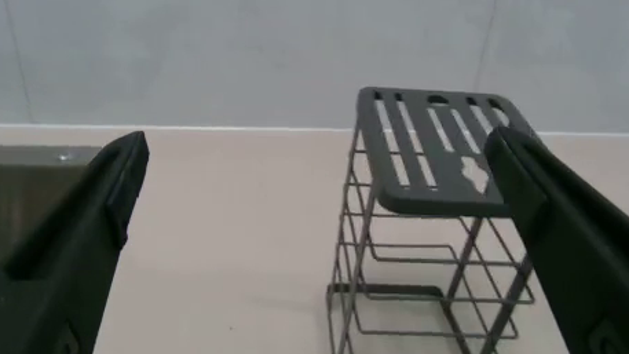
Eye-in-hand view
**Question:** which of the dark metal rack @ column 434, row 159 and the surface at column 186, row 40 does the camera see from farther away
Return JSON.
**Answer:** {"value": "surface at column 186, row 40"}

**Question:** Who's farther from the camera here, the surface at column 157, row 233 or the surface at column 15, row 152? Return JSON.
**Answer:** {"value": "surface at column 15, row 152"}

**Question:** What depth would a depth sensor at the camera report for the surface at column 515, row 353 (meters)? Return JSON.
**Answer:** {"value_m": 0.412}

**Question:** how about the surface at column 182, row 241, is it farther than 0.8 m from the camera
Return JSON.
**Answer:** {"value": false}

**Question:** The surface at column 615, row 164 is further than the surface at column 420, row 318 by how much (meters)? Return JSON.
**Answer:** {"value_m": 0.360}

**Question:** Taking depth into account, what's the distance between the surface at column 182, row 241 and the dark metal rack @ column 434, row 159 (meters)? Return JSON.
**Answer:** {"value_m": 0.329}

